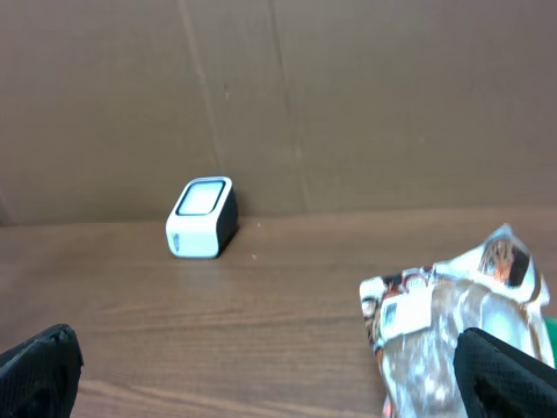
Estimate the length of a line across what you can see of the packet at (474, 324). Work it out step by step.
Physical span ≈ 12.2 cm
Opposite edges: (378, 363), (548, 295)
Span in the image = √((548 - 378)² + (363 - 295)²) = 183 px
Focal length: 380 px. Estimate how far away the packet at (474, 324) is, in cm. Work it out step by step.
Distance from the camera = focal length · physical span / span in the image = 380 · 12.2 / 183 = 25.3 cm
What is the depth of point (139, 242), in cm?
68.4
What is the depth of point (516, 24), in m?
0.461
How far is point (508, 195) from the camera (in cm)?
55.0
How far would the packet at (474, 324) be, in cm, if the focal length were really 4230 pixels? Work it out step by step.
Distance from the camera = focal length · physical span / span in the image = 4230 · 12.2 / 183 = 282.0 cm
